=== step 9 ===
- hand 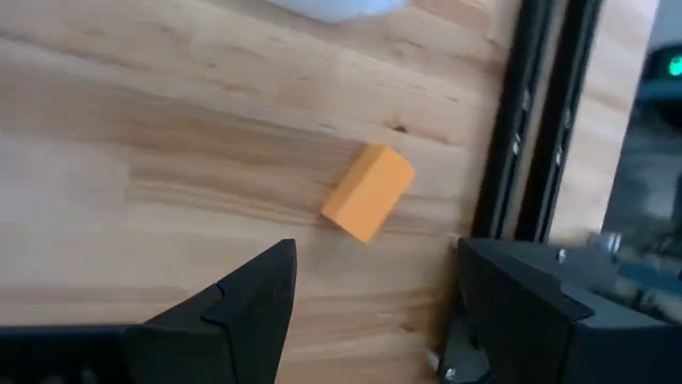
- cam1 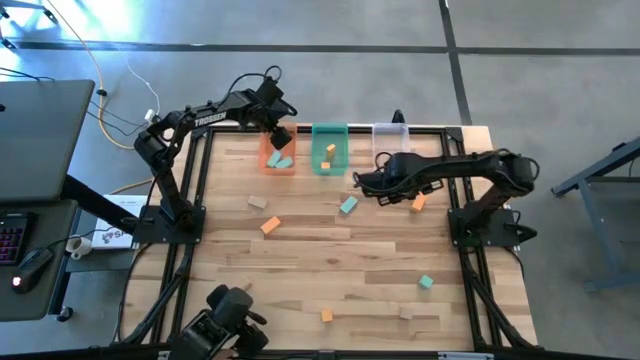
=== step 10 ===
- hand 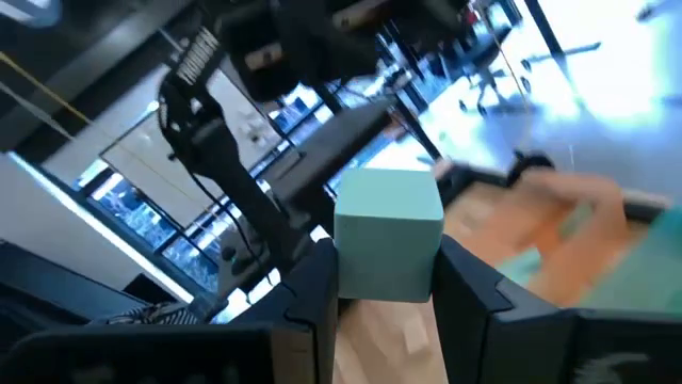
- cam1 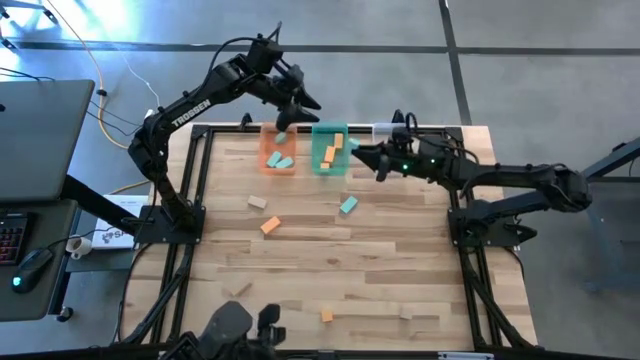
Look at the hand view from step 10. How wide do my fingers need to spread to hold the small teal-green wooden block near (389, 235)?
1.1 inches.
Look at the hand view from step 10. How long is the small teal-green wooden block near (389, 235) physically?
1.6 inches.
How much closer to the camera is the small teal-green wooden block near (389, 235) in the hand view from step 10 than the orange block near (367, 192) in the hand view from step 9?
5.1 inches.
